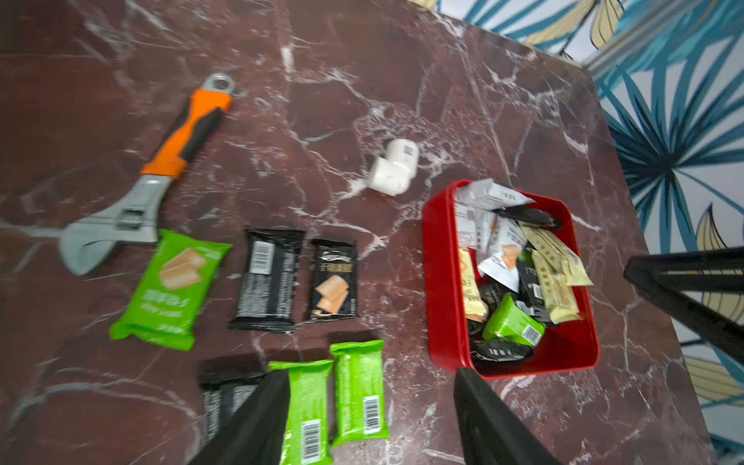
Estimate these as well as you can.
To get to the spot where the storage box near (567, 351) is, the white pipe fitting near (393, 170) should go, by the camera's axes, 8.5 inches to the right, 7.8 inches down and 1.5 inches forward.
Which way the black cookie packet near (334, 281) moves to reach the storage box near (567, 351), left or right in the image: right.
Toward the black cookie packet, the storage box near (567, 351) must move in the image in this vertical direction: up.
